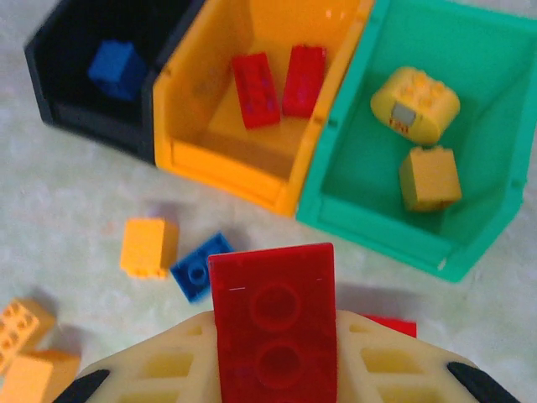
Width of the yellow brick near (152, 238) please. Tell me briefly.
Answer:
The yellow brick near (152, 238) is approximately 40 millimeters in width.
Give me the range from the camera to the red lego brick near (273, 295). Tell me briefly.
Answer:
Measured from the camera, the red lego brick near (273, 295) is 67 millimeters away.
